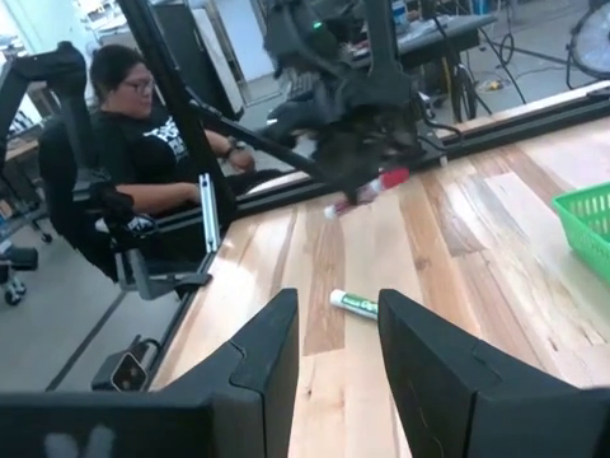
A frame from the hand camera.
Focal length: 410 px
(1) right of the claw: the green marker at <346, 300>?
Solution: Yes.
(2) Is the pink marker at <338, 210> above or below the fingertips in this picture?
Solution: Above.
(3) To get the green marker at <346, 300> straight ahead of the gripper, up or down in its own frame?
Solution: Down.
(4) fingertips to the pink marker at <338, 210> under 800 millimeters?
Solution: Yes.
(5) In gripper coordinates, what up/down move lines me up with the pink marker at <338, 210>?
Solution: 3.9 inches down.
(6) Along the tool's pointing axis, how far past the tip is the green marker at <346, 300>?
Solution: Around 12.2 inches.
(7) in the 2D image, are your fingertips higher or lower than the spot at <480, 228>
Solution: Lower.
